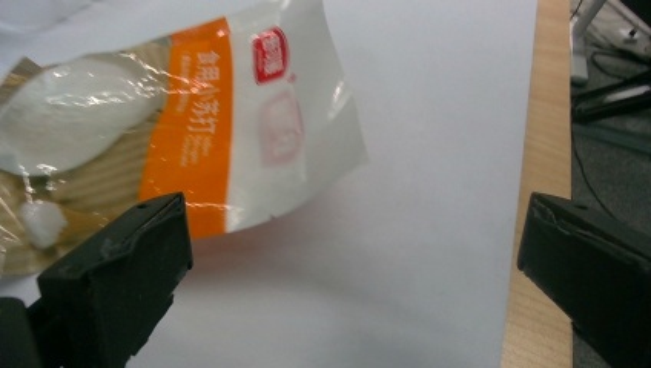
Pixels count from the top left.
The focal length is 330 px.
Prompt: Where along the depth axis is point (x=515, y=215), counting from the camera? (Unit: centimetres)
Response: Approximately 19.1 cm.

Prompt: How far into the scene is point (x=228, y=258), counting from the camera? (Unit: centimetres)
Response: Approximately 16.6 cm.

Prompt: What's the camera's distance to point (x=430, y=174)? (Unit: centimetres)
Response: Approximately 20.4 cm.

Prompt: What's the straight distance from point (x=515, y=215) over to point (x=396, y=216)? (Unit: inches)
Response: Approximately 2.7 in.

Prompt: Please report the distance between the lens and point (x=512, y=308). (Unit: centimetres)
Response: Approximately 16.2 cm.

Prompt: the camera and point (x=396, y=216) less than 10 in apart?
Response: Yep.

